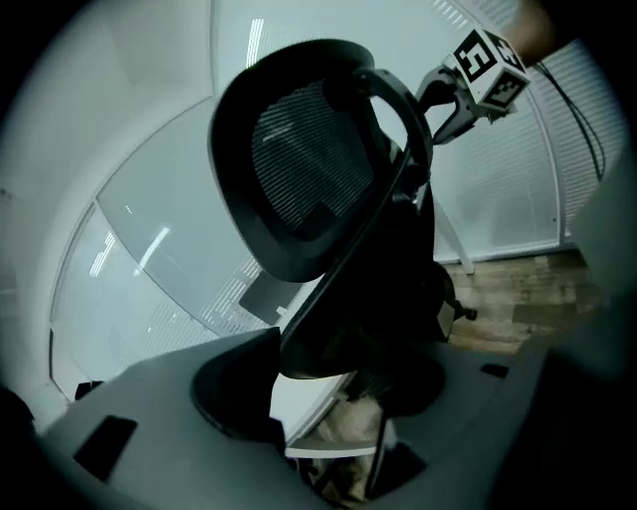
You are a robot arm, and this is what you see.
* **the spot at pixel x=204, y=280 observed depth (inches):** 28.4
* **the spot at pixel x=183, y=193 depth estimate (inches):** 27.8
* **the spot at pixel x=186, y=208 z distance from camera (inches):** 28.0
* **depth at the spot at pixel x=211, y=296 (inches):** 28.7
